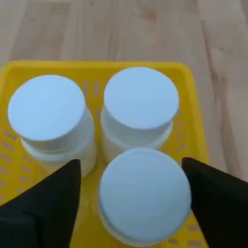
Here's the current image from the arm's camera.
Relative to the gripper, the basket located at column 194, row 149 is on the right.
